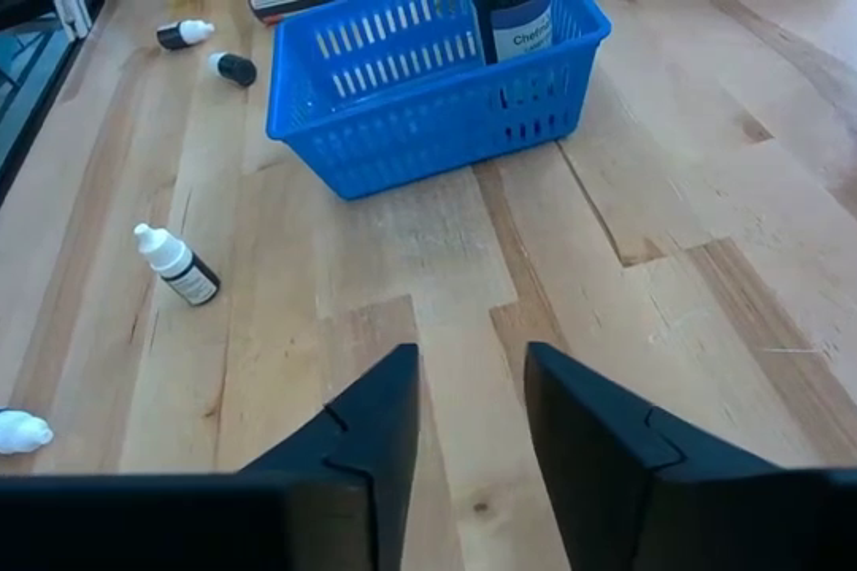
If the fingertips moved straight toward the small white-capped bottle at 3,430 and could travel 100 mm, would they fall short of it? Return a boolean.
True

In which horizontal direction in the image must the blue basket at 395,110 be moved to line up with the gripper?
Right

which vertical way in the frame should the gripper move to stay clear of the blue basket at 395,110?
Down

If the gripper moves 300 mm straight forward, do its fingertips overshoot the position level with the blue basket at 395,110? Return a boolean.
True

